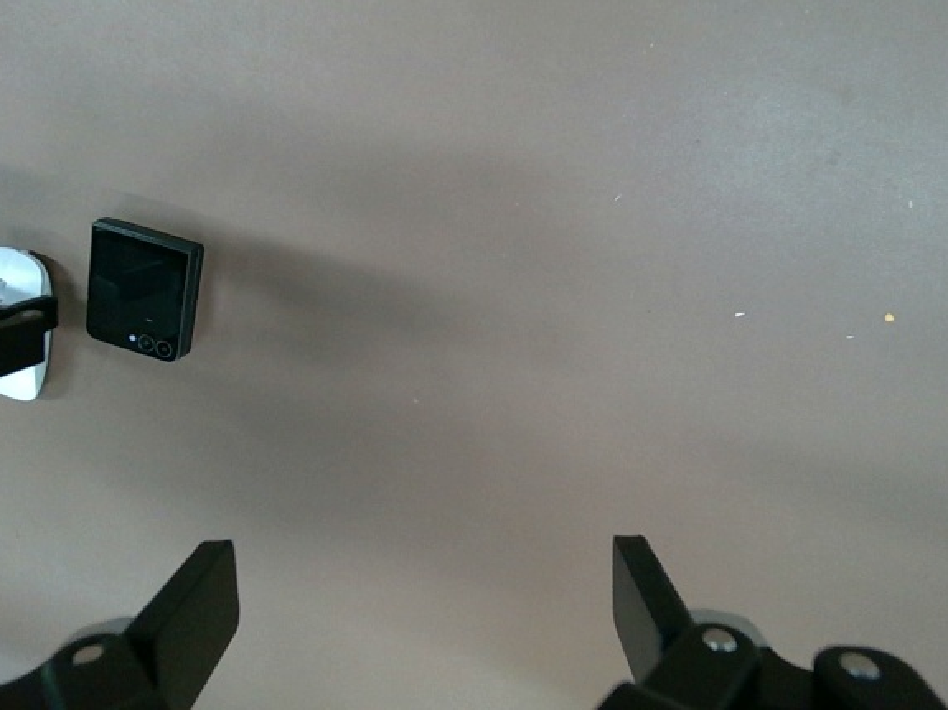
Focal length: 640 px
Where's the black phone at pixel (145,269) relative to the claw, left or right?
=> Aligning the TCP with the black phone at pixel (145,269) requires a shift to the left.
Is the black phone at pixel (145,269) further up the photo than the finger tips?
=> Yes.
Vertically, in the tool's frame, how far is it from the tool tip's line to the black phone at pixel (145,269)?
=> The TCP, moving up or down in the tool frame to center on the black phone at pixel (145,269), needs to go 62 mm up.
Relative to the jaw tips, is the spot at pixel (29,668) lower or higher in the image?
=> In the image, the spot at pixel (29,668) appears lower than the jaw tips.
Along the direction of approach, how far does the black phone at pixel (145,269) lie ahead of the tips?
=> The axial distance from the jaws to the black phone at pixel (145,269) is 261 mm.
